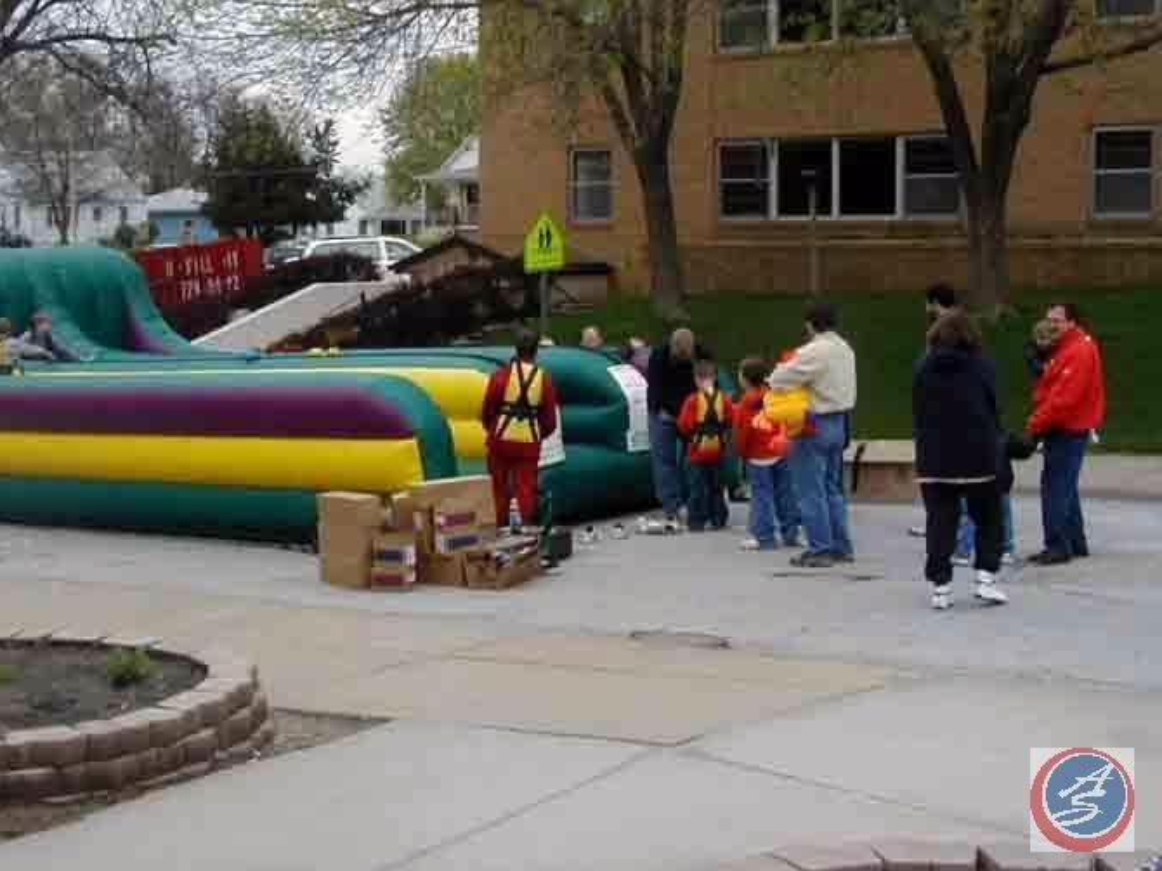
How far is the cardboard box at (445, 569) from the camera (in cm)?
1379.7
